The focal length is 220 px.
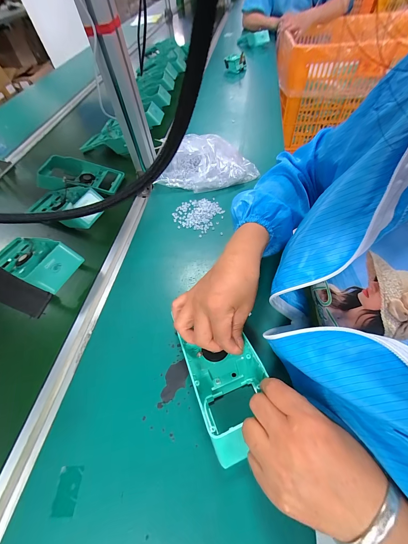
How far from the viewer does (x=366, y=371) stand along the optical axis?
0.176 meters

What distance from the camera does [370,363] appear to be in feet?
0.579

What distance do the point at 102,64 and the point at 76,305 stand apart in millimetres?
379

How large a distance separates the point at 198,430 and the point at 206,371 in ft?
0.212

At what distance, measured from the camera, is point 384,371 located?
170mm

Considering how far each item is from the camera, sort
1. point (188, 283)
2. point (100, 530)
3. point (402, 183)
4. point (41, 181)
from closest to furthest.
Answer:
point (402, 183) → point (100, 530) → point (188, 283) → point (41, 181)

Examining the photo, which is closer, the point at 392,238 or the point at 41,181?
the point at 392,238

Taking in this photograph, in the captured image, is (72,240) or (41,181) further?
(41,181)

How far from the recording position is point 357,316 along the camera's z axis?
217mm

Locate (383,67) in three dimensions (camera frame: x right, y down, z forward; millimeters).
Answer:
(726, -830, 871)

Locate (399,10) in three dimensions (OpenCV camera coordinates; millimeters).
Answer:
(743, -991, 808)

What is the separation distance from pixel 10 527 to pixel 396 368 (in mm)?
388

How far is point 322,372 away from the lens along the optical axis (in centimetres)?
19.3

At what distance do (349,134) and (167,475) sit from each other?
1.430 ft

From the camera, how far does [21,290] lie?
210 millimetres

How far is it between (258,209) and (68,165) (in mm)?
516

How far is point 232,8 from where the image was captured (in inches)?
61.08

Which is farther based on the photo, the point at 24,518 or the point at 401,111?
the point at 24,518

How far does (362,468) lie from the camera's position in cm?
16.6

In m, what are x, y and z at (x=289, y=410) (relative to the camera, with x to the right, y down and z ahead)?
(0.071, 0.115, 0.188)

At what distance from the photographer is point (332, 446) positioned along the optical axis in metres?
0.168

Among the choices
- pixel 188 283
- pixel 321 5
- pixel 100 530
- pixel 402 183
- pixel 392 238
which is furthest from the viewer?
pixel 321 5

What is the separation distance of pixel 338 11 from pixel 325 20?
0.213 ft
